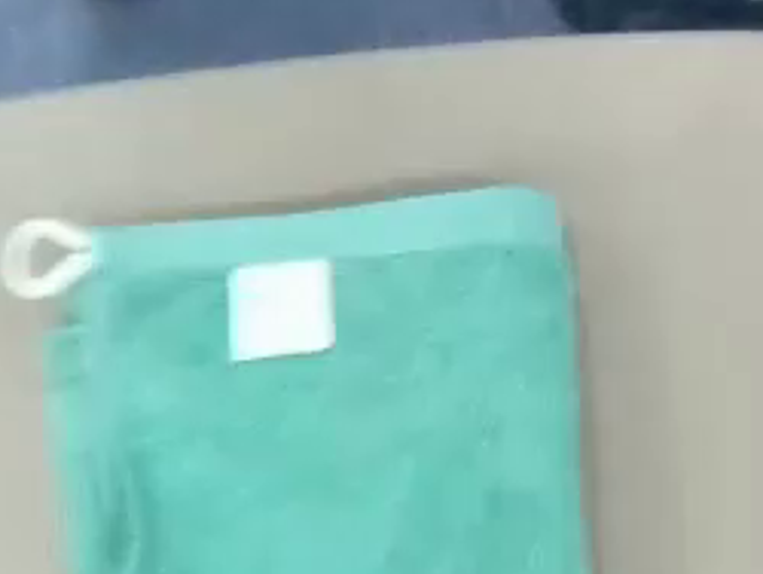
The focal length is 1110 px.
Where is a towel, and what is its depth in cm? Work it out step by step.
Location: (334, 490)
Opposite edges: (61, 502), (579, 465)
Size in pixels = √((579 − 61)² + (502 − 465)²) = 519 px
Actual size ≈ 17.8 cm
Distance = focal length × actual size / size in pixels = 1110 × 17.8 / 519 = 38.1 cm
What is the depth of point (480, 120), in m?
0.374
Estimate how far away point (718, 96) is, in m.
0.359
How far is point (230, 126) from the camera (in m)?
0.388
